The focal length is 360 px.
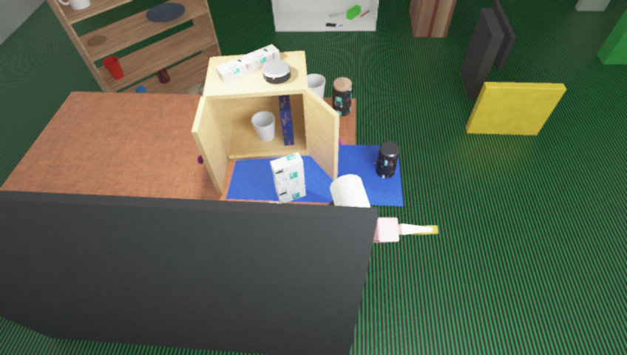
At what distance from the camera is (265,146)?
1315 millimetres

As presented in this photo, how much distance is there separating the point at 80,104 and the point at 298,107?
93.2 centimetres

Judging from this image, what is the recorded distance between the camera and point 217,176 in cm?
115.1

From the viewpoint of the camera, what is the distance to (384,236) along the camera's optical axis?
0.829 metres

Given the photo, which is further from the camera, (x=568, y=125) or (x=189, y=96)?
(x=568, y=125)

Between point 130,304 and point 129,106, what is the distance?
83.3cm

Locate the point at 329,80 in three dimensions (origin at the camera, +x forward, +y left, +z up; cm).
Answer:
(251.6, -11.1, 67.3)

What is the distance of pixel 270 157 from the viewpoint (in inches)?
51.07

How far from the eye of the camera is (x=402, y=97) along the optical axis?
238.7 centimetres

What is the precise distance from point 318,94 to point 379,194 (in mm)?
467

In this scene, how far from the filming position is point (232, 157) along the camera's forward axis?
4.223ft

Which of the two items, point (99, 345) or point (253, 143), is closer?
point (253, 143)

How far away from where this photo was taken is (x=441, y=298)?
1.574 m

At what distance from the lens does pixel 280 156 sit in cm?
129.5

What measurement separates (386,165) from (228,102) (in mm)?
620

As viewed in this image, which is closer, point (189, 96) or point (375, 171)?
point (375, 171)

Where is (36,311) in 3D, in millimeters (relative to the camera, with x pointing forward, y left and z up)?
(1194, 917, -444)
